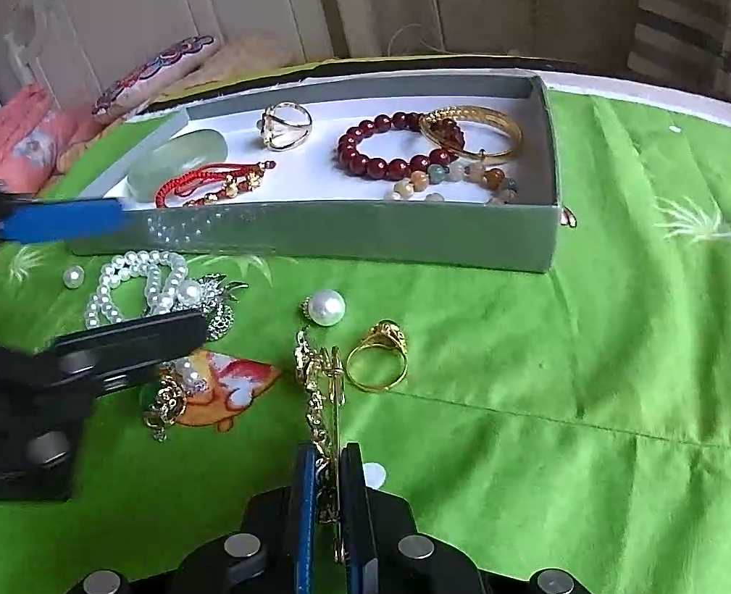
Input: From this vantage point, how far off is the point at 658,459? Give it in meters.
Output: 0.106
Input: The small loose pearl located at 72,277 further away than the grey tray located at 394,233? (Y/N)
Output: Y
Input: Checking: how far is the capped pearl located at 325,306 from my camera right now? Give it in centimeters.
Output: 16.3
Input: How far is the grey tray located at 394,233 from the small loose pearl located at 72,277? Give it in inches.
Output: 7.5
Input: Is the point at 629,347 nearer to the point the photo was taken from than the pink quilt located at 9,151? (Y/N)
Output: Y
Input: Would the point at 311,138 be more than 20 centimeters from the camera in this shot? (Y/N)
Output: Y
